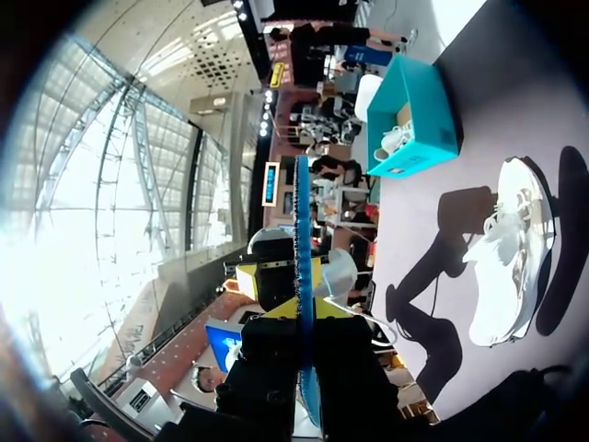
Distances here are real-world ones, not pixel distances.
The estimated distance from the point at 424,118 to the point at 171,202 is 5.7m.
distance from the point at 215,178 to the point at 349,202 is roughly 4.7m
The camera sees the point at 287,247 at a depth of 0.3m.
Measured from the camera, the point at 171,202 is 4.3m away.
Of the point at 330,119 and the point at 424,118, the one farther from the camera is the point at 330,119.
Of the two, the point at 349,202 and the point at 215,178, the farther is the point at 215,178.
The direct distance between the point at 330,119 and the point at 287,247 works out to 4.4m.
